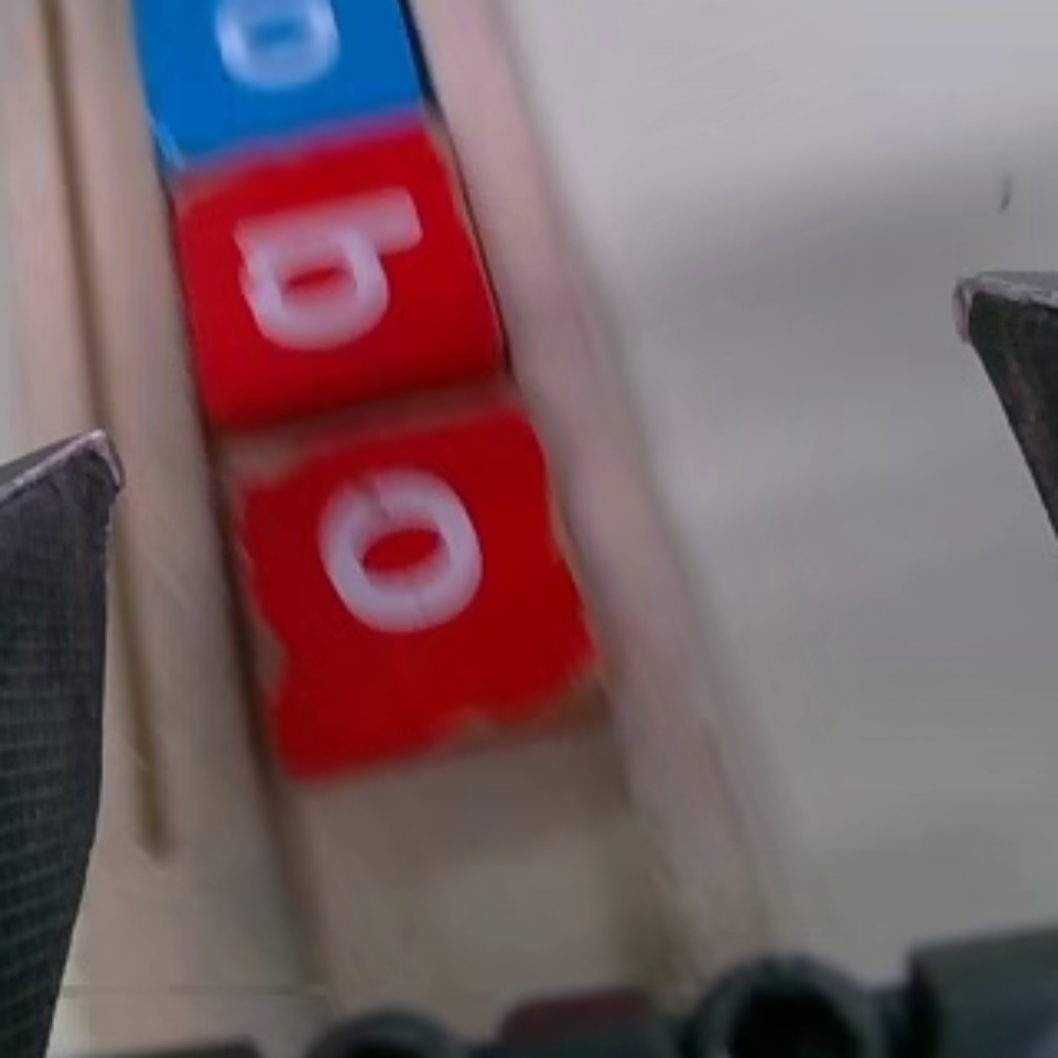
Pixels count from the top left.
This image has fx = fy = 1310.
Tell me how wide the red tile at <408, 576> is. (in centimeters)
2.8

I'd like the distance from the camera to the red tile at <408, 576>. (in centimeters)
11.8

